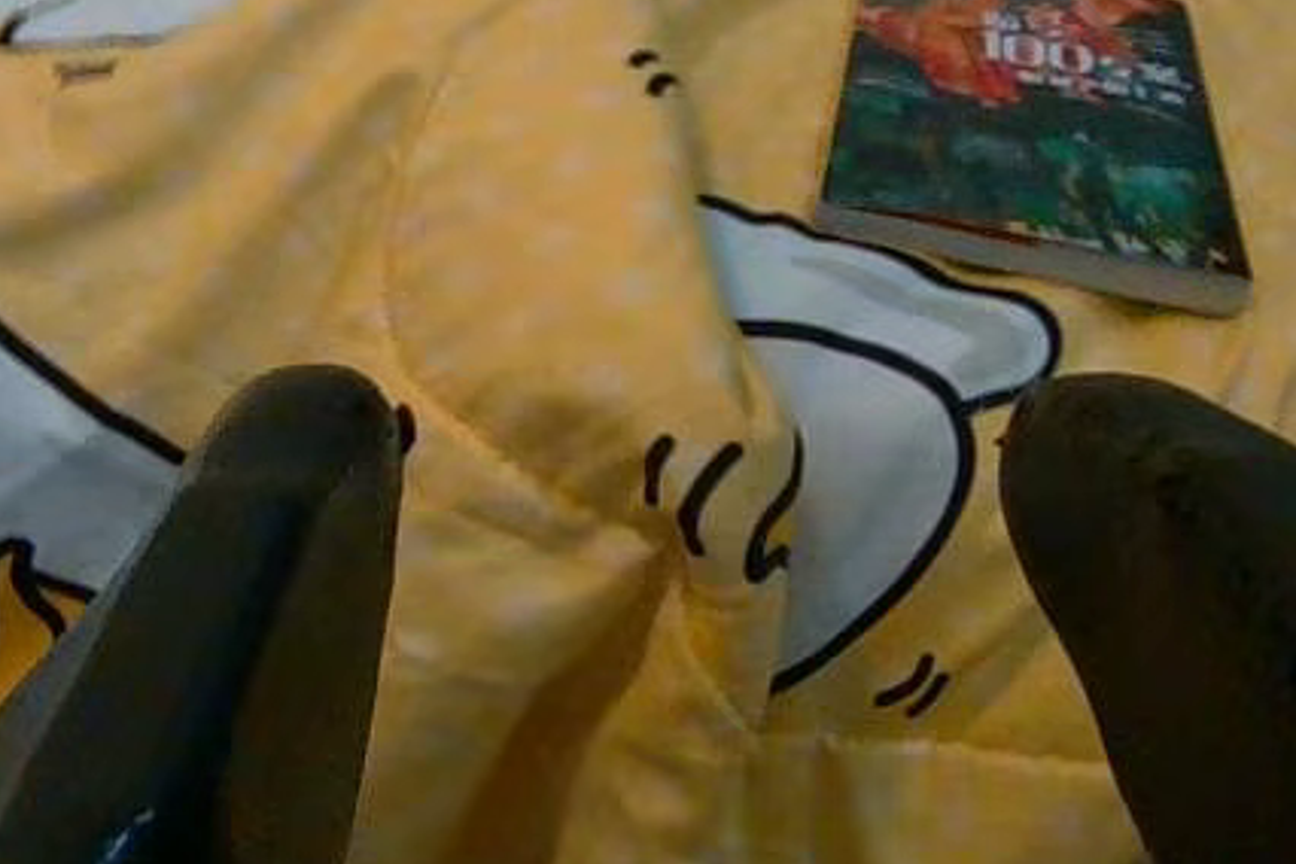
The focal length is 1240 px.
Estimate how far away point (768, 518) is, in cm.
29.9
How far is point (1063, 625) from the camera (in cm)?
9.8
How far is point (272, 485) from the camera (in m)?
0.08
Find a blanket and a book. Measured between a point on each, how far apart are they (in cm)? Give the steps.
Blanket: pixel (731, 740), depth ≈ 32.1 cm
Book: pixel (1023, 126), depth ≈ 44.4 cm
Offset across the image ≈ 21.2 cm
Depth offset = 44.4 - 32.1 = 12.3 cm
Straight-line distance = √(offset across the image² + depth offset²) = √(21.2² + 12.3²) = 24.5 cm
